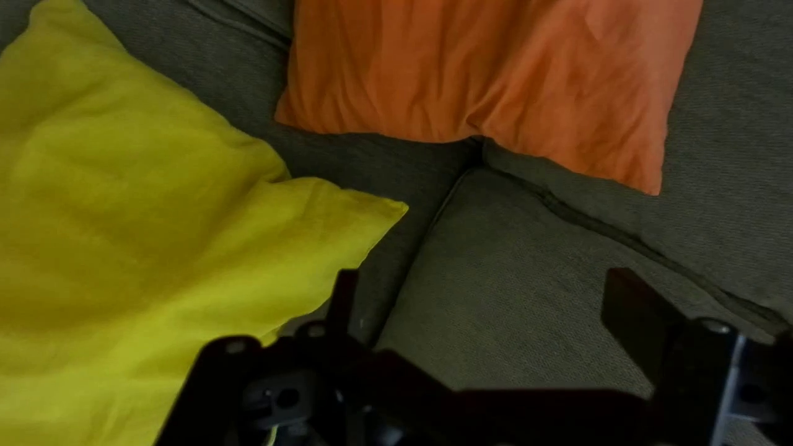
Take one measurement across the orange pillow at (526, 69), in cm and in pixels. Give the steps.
Physical size ≈ 36.7 cm
Opposite edges: (294, 26), (672, 97)
Size in pixels = √((672 − 294)² + (97 − 26)²) = 385 px
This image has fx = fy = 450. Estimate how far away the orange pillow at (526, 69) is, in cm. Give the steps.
Distance from the camera = focal length × physical size / size in pixels = 450 × 36.7 / 385 = 42.9 cm
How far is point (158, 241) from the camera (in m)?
0.361
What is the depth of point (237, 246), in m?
0.382
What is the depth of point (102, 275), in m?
0.339
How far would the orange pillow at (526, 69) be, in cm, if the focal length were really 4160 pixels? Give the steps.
Distance from the camera = focal length × physical size / size in pixels = 4160 × 36.7 / 385 = 396.6 cm
